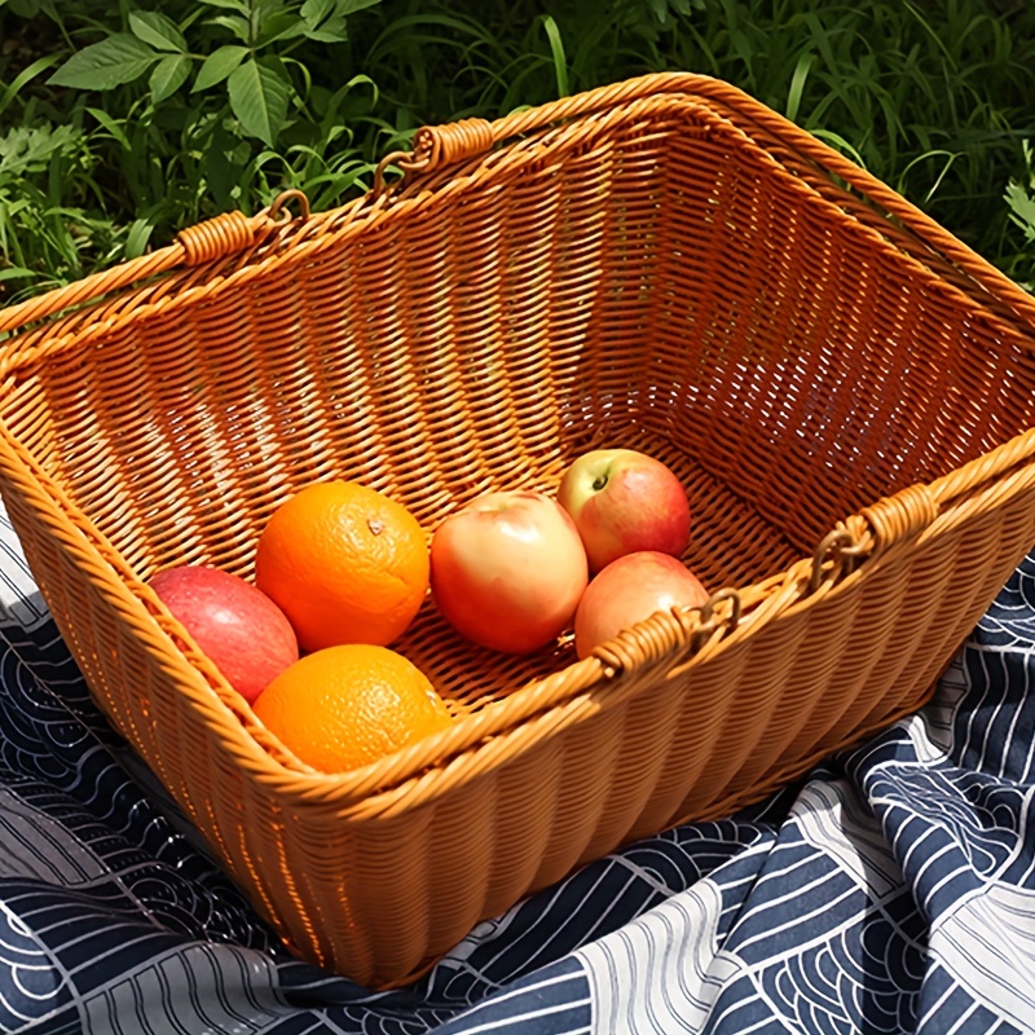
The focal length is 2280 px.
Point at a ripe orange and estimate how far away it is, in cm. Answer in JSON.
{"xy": [351, 705], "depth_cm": 95.1}
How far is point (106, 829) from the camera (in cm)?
104.8
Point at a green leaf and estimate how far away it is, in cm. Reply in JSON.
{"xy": [106, 64], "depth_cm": 122.9}
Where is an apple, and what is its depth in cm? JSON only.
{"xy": [509, 571], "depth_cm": 108.7}
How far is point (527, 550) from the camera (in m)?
1.083
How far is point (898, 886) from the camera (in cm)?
104.8
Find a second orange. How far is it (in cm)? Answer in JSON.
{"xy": [343, 564], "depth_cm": 105.7}
